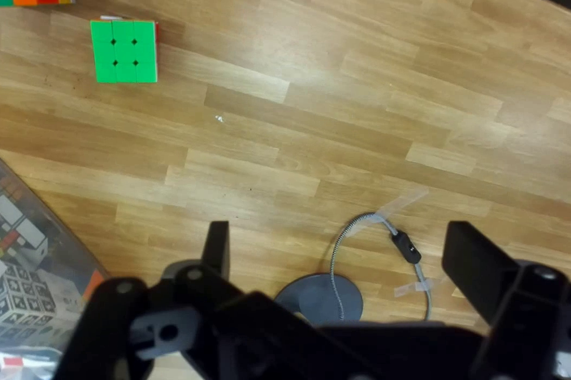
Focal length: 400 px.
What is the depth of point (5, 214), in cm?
41.8
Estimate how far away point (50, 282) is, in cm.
42.5
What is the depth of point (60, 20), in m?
0.403
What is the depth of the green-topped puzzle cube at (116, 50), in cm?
36.2
